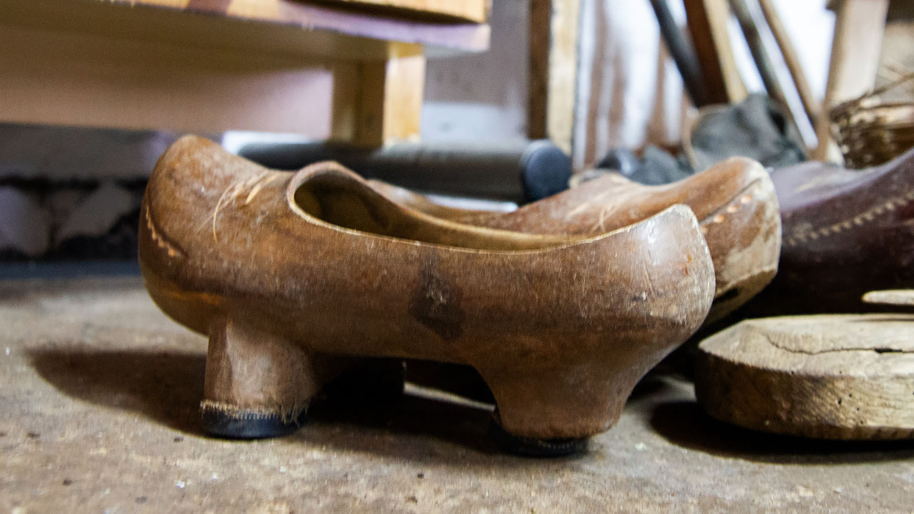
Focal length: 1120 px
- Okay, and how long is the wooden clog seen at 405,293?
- Approximately 10.7 inches
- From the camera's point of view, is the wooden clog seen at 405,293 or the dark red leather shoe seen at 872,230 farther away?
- The dark red leather shoe
